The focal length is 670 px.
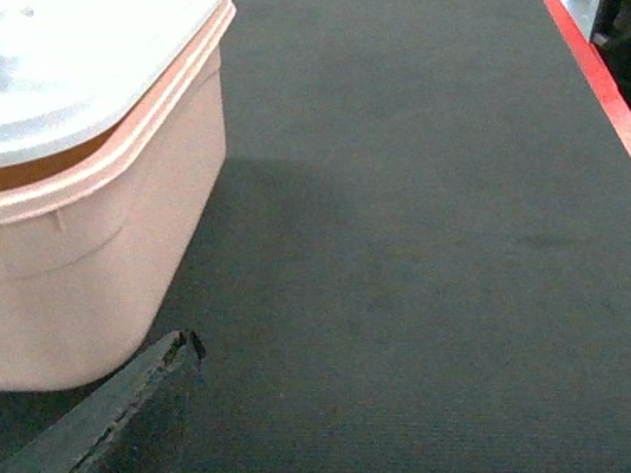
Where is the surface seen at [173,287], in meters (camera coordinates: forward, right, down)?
(0.465, -0.093, 0.034)

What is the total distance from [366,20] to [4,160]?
732 millimetres

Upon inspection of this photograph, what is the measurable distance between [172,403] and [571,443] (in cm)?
30.4

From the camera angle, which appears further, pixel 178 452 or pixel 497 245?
pixel 497 245

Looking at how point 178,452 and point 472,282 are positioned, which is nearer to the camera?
point 178,452

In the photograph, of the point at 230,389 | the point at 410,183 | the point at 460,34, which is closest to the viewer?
the point at 230,389

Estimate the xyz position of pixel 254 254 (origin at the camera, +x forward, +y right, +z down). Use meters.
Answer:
(0.492, -0.043, 0.012)

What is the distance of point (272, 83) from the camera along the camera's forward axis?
0.770 metres

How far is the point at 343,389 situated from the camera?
383 millimetres

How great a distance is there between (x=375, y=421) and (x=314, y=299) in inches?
4.08

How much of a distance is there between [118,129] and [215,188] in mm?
240

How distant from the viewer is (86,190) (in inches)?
11.78

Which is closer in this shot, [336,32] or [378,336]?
[378,336]

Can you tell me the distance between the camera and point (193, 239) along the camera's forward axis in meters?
0.511

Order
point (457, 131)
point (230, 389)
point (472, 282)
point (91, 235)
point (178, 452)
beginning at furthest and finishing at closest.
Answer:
point (457, 131) > point (472, 282) > point (230, 389) > point (91, 235) > point (178, 452)

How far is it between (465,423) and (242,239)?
0.731ft

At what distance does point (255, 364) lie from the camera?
0.403m

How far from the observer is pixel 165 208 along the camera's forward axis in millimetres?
413

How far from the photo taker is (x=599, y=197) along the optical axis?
52.5 centimetres

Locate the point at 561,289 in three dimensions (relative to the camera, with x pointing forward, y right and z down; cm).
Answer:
(43.4, 16.4, 3.6)

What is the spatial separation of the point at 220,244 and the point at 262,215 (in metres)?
0.045

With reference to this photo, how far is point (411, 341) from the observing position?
0.407m

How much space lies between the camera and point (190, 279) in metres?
0.472
